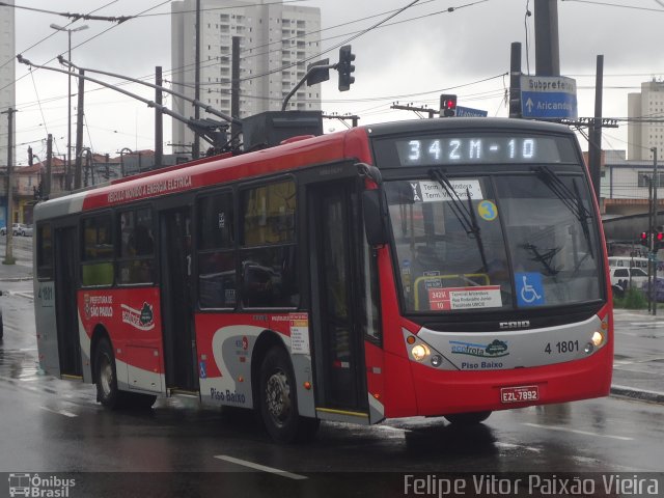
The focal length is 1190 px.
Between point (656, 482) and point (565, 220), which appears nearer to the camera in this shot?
point (656, 482)

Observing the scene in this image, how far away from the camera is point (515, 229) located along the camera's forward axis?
10.5 metres

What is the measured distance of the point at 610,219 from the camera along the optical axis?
75750mm

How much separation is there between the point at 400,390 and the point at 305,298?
5.61ft

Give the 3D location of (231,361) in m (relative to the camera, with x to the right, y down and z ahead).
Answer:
(-1.08, 1.21, 12.80)

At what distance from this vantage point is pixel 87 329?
17000mm

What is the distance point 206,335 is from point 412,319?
3.86m

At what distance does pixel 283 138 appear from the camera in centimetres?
1446

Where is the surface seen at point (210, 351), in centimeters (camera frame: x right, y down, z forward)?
(-137, 114, 1330)

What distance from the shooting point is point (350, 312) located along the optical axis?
10789 mm

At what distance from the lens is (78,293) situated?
678 inches

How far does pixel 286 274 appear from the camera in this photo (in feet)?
38.4

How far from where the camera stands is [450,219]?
10344mm

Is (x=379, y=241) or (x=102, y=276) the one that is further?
(x=102, y=276)

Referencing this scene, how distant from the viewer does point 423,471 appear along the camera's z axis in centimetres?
988

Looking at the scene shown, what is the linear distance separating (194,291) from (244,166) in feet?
5.97

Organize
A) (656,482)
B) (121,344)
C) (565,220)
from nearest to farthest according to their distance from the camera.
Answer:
1. (656,482)
2. (565,220)
3. (121,344)

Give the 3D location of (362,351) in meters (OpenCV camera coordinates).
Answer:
(0.27, 0.91, 10.62)

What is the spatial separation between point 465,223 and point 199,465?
3.18 meters

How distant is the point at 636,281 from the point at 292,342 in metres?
48.4

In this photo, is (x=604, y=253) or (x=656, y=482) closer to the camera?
(x=656, y=482)

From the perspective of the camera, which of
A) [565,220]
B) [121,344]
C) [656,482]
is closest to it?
[656,482]

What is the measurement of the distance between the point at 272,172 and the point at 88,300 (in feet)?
19.0
